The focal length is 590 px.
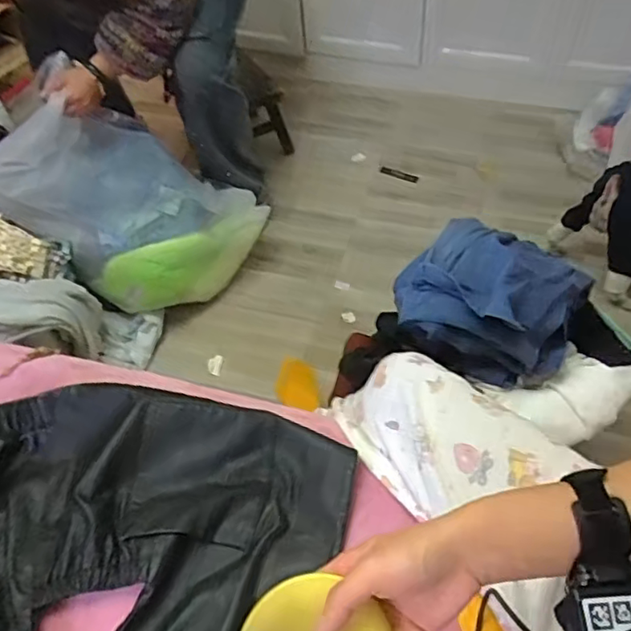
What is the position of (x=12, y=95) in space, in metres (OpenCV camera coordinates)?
(-1.047, -0.763, 2.069)

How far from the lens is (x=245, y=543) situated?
626 millimetres

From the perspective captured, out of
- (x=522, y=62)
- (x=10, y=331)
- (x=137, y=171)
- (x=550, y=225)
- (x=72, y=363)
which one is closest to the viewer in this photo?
(x=72, y=363)

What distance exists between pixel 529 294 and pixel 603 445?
460 millimetres

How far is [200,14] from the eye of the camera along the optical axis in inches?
45.62

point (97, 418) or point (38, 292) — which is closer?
point (97, 418)

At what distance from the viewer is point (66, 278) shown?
1226 mm

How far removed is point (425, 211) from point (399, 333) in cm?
69.3

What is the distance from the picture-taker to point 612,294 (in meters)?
1.31

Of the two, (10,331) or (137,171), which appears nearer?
(10,331)

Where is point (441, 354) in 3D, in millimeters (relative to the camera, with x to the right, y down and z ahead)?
(195, 60, 902)

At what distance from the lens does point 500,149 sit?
1665 millimetres

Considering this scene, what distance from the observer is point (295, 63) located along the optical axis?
195.9 centimetres

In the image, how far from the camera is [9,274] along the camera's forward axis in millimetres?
1138

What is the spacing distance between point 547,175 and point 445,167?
0.28 m

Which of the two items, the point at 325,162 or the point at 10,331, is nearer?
the point at 10,331

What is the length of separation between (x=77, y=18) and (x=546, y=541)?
1340 mm

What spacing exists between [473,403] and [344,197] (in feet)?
3.53

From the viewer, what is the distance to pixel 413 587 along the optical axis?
0.38 meters

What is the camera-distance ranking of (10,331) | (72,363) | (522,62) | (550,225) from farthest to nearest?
(522,62) > (550,225) > (10,331) > (72,363)

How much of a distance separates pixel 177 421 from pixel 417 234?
0.98m

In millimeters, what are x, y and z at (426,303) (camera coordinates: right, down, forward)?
(166, -18, 877)

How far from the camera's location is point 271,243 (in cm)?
153.4
